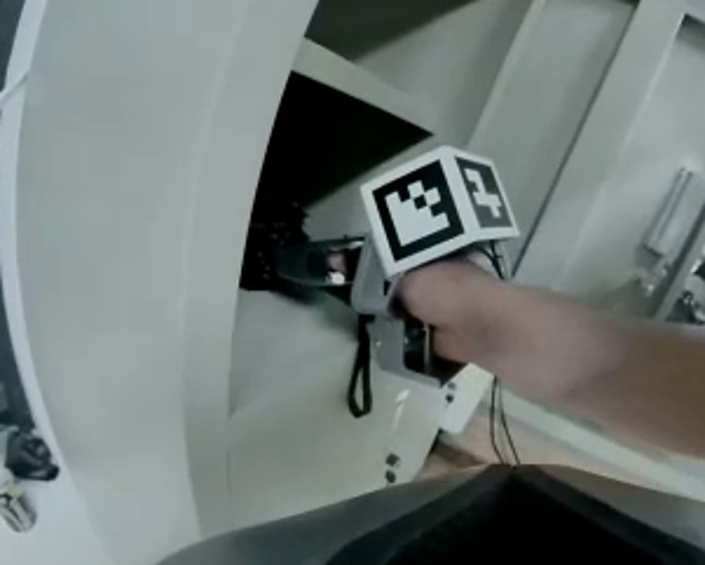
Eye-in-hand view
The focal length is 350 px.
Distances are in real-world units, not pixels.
A straight line from the point at (605,263) to the point at (204,406) would be 13 in long.
The segment joining the point at (511,62) and the point at (317,76) has a length of 8 in.
The segment joining the point at (354,33) and the point at (174,216) has a length of 16 in.
How much farther the point at (354,33) is than the point at (317,76) from the camera: 8 in.
The point at (174,216) has a depth from the camera of 6 in.
Between the point at (511,62) and the point at (204,406), the one that comes first in depth is the point at (204,406).
From the lens, the point at (605,263) is about 11 in away.
The distance between the lens and the point at (331,33) is 17 in.
